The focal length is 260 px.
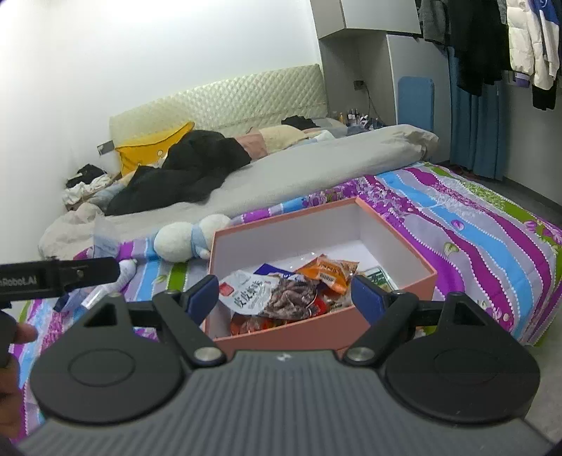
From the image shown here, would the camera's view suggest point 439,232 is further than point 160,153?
No

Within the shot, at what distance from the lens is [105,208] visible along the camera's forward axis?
105.8 centimetres

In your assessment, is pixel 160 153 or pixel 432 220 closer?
pixel 432 220

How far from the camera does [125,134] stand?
175.8cm

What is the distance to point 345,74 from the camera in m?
2.025

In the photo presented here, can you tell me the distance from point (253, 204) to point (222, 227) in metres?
0.180

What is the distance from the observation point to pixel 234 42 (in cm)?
175.6

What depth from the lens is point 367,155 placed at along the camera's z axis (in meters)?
0.949

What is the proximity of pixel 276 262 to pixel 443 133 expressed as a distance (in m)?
2.252

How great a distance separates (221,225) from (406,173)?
70.1 cm

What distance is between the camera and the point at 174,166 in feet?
3.438

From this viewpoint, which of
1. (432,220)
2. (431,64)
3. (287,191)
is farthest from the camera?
(431,64)

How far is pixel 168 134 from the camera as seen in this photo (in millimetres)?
1772

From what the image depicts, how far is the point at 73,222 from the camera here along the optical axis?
34.42 inches

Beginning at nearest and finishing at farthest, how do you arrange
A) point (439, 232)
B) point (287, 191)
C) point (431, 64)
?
point (439, 232) → point (287, 191) → point (431, 64)

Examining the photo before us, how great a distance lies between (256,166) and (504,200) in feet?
3.227

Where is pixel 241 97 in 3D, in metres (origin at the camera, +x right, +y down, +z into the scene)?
(-0.346, -0.950, 1.894)

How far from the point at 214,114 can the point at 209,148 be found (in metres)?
1.007

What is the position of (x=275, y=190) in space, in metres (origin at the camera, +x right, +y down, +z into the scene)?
(-0.031, -0.086, 0.831)

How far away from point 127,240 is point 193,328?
827mm

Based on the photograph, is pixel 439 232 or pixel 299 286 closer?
pixel 299 286

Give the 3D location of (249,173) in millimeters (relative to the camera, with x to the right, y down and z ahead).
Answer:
(-146, -182, 1061)

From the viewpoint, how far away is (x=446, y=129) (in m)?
2.022
